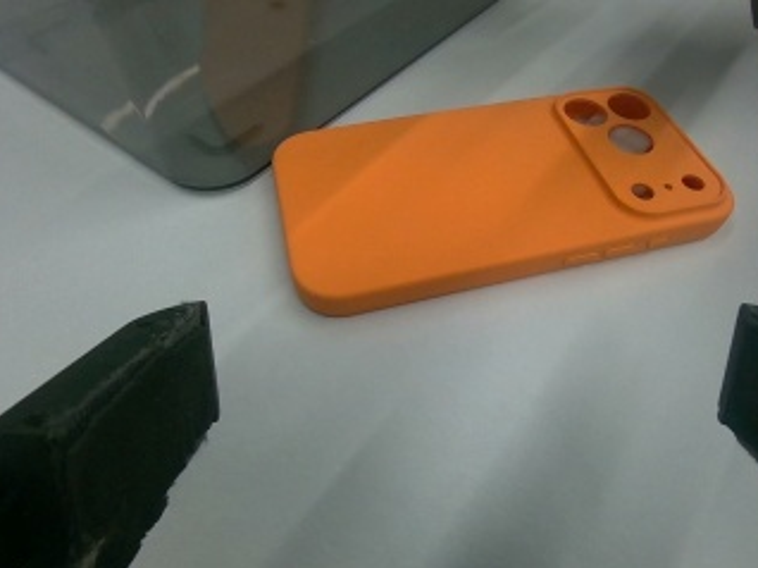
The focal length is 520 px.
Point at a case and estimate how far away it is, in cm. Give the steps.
Pixel: (477, 204)
Endpoints: (284, 233), (694, 146)
Size in pixels = √((694 - 284)² + (233 - 146)²) = 419 px
Real size ≈ 15.0 cm
Depth = focal length · real size / size in pixels = 520 · 15.0 / 419 = 18.6 cm
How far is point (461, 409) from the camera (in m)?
0.143
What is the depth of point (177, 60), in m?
0.147
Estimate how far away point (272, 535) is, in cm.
12.3
